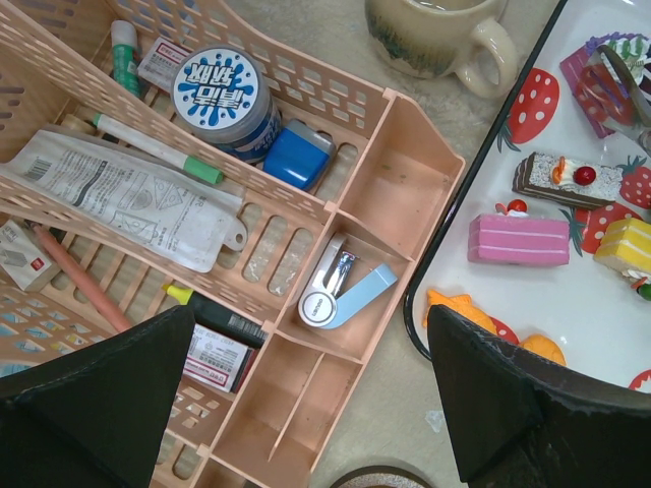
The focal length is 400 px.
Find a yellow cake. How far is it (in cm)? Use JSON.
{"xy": [625, 248], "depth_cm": 28.3}
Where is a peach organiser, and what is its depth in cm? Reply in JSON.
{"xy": [382, 193], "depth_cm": 32.5}
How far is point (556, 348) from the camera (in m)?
0.289
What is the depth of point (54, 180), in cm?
29.9
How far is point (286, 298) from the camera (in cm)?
31.9
